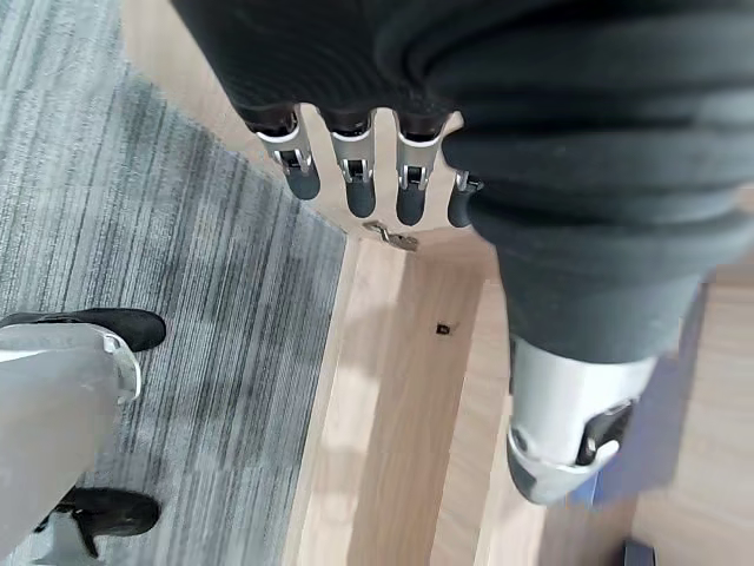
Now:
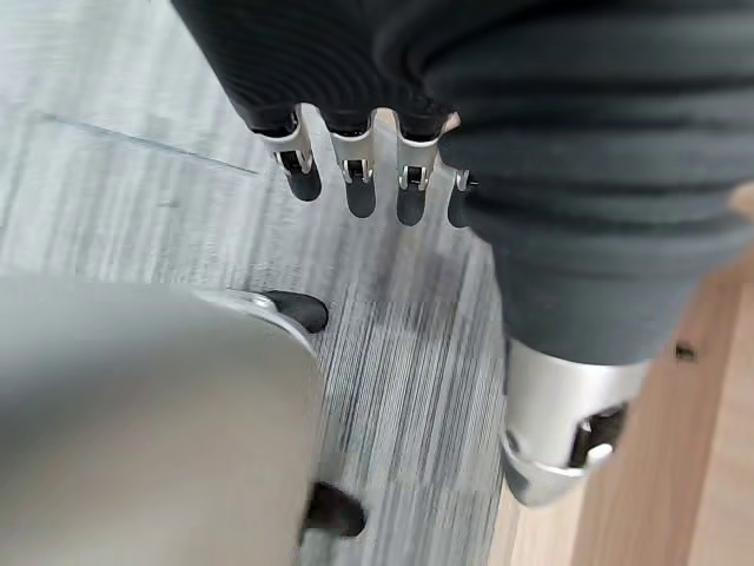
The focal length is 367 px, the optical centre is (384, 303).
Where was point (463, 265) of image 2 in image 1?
[264, 255]
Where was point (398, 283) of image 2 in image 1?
[190, 272]
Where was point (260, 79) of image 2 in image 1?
on the gripper
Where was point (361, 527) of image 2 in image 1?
[152, 523]
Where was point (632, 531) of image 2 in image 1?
[403, 471]
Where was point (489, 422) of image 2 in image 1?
[292, 399]
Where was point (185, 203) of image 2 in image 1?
out of view
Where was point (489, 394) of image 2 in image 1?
[292, 375]
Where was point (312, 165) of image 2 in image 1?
on the gripper
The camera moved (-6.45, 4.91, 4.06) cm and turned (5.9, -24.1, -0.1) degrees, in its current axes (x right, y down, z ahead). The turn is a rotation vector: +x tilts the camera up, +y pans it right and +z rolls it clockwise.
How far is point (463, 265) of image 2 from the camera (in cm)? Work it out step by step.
Same point in image 1: (264, 255)
Lens distortion: small
Without the rotation = (264, 255) rotated by (-5.9, 24.1, 0.1) degrees = (423, 295)
Shift in x = 423 − 463 = -40 px
Pixels from centre = 423 − 384 = 39 px
Depth = (focal length × move right − pixels from centre × move ahead) / shift = (367 × (-6.45) − 39 × 4.06) / (-40) = (-2367.15 − 158.34) / (-40) = -2525.49 / (-40) = 63.1 cm
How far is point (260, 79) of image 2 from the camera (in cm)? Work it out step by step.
Same point in image 1: it moves with the camera, so can't triangulate
Estimated depth ≈ 7.8 cm
